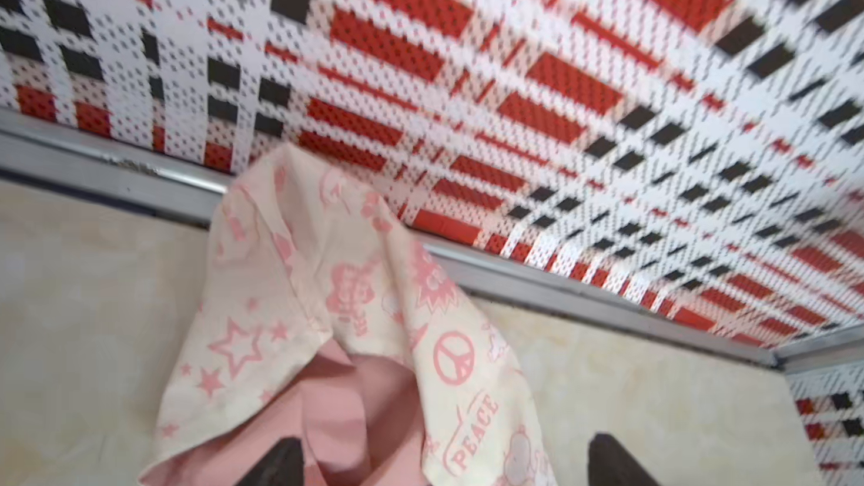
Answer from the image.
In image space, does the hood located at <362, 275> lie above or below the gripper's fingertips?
above
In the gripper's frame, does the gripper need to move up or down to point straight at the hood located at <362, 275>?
down
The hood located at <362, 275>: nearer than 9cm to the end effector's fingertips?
no
